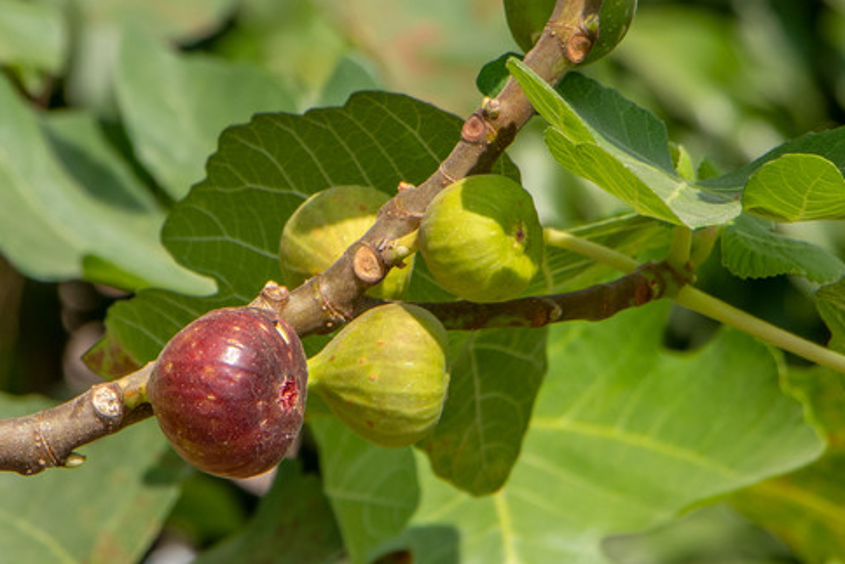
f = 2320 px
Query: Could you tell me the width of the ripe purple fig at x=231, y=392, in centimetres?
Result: Best guess: 3.7 cm.
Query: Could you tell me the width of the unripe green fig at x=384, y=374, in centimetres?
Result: Best guess: 3.3 cm.
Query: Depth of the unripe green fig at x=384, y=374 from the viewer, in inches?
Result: 21.6 in.
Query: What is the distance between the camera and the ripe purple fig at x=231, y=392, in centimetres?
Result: That's 50.9 cm.
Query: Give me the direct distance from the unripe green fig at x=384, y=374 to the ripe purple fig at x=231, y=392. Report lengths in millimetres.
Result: 52 mm
